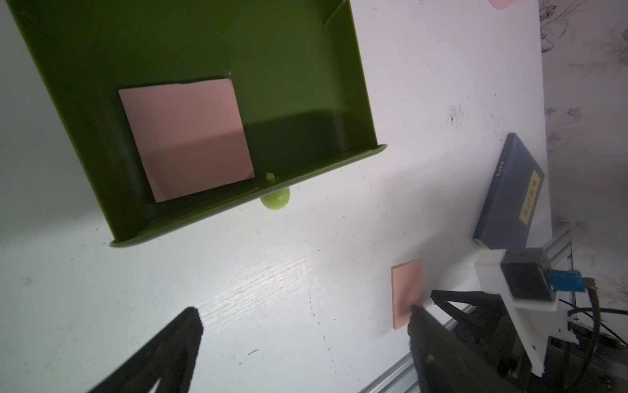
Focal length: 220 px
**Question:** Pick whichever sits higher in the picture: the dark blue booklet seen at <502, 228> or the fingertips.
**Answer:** the dark blue booklet seen at <502, 228>

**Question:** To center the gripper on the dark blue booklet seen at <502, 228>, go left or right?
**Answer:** right

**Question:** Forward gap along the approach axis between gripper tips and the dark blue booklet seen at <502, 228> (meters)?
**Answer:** 0.240 meters

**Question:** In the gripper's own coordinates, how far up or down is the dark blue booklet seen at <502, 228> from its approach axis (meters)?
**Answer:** 0.126 meters down

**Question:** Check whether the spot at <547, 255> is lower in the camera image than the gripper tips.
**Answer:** no

